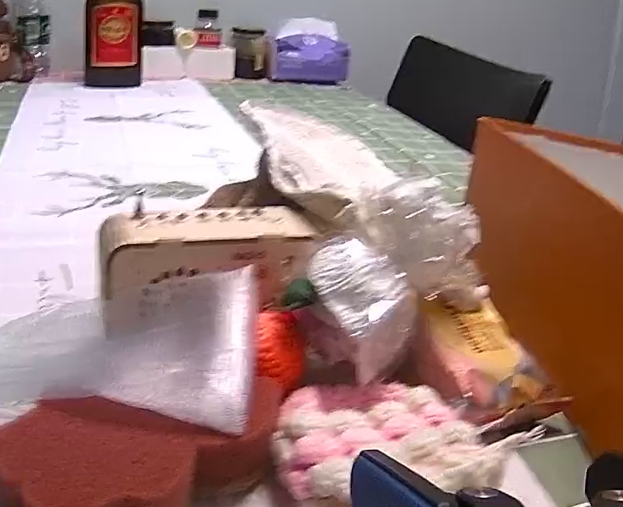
> Guess how far the point at 568,115 is from the lens. (in millimetres) Number only.
1527
> So how far away from us is the point at 0,340 in this picture (millimetres)? Number only.
292
> Which one is more in the foreground, the point at 359,14 or the point at 477,370?
point at 477,370
> Say which is more distant from the camera: the point at 377,76 or the point at 159,336.
point at 377,76
> If I'm looking through this camera, how far away is the point at 201,296 (millimetres)? Number only.
311
> Estimate how far the point at 377,76 lies from the point at 568,115 in the physical scene. (in millimetres) Number only.
570
